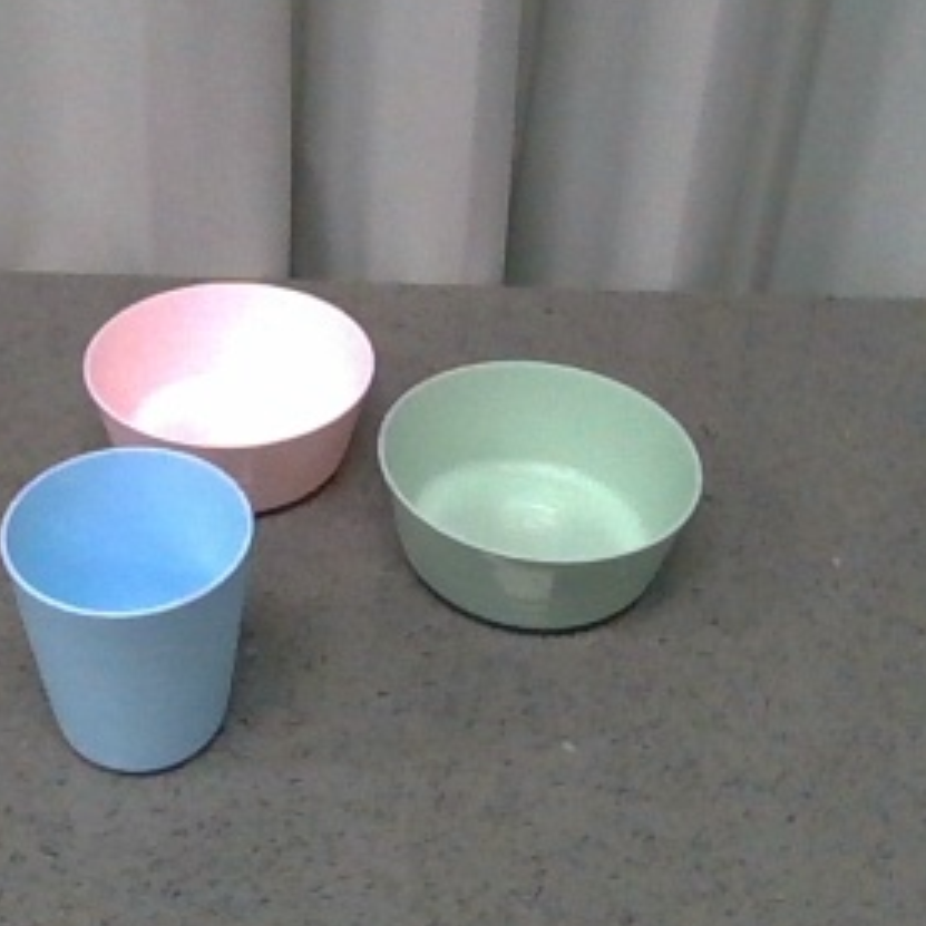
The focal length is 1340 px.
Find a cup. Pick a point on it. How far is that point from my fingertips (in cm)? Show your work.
Where the fingertips would meet: pixel (370, 592), depth: about 10.0 cm
Cup: pixel (125, 543), depth: about 45.0 cm
Ahead = object depth - fingertip depth = 45.0 - 10.0 = 35.0 cm
Right of the fingertips: about -5.5 cm
Down from the fingertips: about 6.2 cm
Total distance = sqrt(ahead^2 + right^2 + down^2) = sqrt(35.0^2 + (-5.5)^2 + 6.2^2) = 36.0 cm
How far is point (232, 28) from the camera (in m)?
0.636
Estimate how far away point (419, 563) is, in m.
0.487
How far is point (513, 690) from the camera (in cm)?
45.7
